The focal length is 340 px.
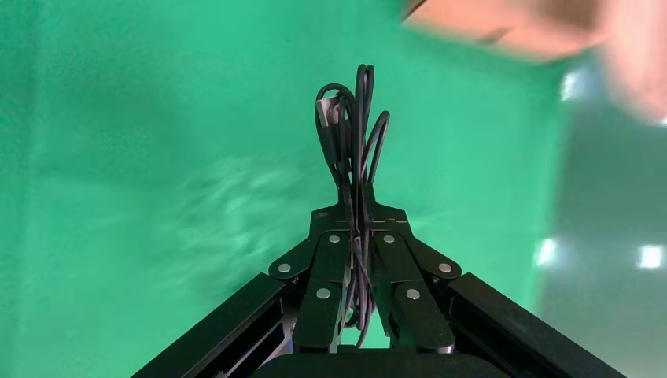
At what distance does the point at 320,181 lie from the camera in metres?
0.317

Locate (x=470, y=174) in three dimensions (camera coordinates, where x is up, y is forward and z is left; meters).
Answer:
(0.019, 0.363, -0.143)

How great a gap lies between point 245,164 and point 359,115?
17.4 cm

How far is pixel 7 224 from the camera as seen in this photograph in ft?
0.825

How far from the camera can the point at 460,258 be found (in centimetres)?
36.7

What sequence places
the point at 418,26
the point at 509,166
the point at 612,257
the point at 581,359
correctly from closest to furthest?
the point at 581,359, the point at 418,26, the point at 509,166, the point at 612,257

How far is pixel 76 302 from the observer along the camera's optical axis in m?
0.269

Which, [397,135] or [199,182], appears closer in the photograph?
[199,182]

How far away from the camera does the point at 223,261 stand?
29.8cm

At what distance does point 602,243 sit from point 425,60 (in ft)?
1.084

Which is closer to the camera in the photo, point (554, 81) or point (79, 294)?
point (79, 294)

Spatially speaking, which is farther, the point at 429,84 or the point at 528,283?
the point at 528,283

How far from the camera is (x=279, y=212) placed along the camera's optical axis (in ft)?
1.012

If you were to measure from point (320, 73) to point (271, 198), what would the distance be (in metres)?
0.120

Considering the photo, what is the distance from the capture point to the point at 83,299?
0.885ft

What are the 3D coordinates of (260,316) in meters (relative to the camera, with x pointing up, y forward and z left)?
(-0.031, 0.086, 0.019)

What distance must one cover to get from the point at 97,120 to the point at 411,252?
0.876 ft

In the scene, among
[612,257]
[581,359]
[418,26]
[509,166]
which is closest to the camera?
[581,359]

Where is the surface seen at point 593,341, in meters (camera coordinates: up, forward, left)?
(-0.193, 0.442, -0.335)

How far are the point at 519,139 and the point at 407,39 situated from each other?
168 mm

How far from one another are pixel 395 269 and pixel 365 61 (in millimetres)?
263

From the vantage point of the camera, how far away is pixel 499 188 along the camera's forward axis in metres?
0.376

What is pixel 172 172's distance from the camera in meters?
0.281
